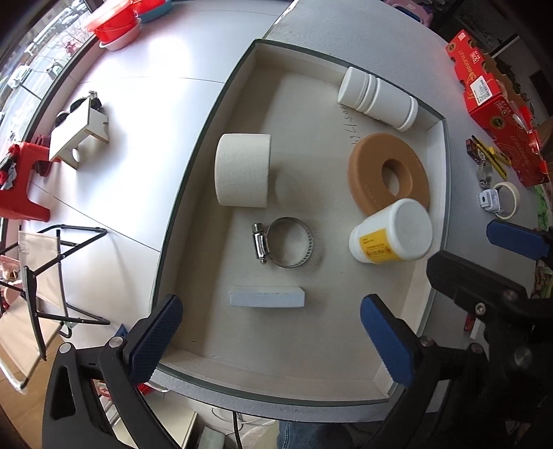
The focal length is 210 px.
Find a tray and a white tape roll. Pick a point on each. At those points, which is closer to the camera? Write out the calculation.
Tray: pixel (314, 353), depth: about 15.2 cm
White tape roll: pixel (242, 158), depth: about 10.6 cm
Depths: 10.6 < 15.2
Closer: white tape roll
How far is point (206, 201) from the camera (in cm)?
14.8
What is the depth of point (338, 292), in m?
0.153
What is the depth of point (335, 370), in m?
0.153
